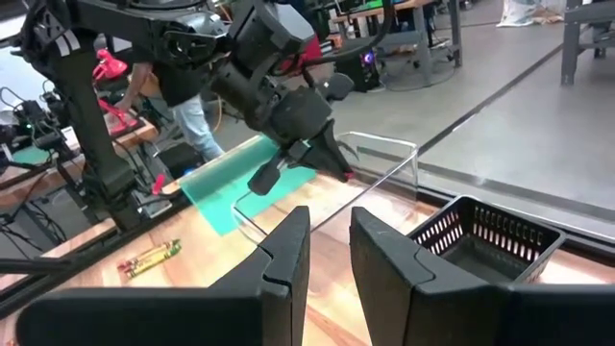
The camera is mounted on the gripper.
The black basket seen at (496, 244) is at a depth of 35.6 cm.
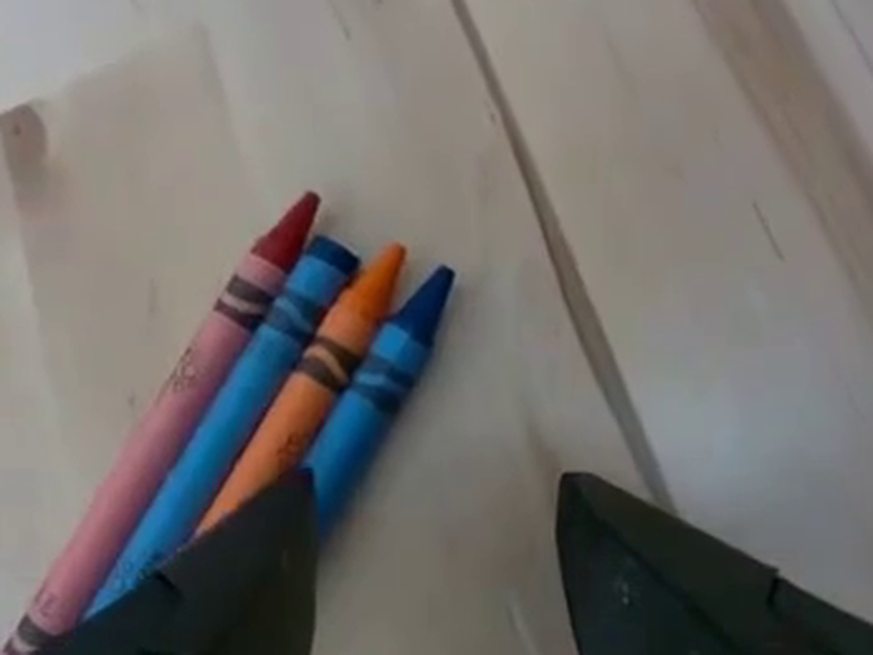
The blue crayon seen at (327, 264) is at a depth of 12.4 cm.
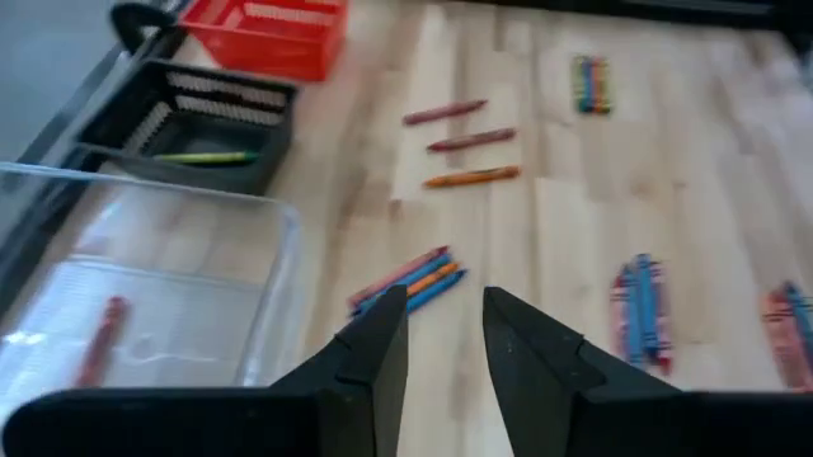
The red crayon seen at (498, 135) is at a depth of 40.9 cm.
